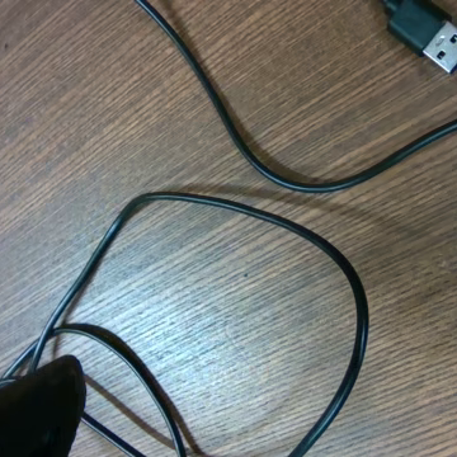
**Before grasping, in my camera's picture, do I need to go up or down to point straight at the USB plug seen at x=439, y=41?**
up

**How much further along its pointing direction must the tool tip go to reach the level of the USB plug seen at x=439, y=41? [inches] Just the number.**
3.3

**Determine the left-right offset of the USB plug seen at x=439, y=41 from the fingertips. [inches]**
right 2.1

